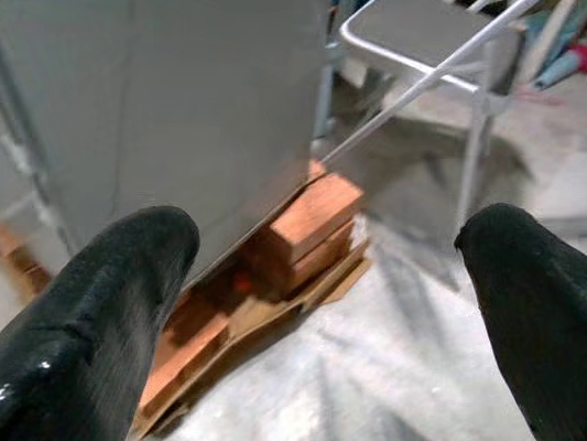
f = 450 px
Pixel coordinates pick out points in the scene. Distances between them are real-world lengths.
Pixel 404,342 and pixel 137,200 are 62 cm apart.
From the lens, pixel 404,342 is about 90 cm away.
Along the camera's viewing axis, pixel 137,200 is 50 cm out.
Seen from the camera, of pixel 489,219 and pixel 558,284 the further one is pixel 489,219.
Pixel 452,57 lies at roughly 79 cm from the camera.
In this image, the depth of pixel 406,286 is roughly 98 cm.
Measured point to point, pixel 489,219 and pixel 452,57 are 79 cm apart.
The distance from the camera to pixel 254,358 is 85 cm.
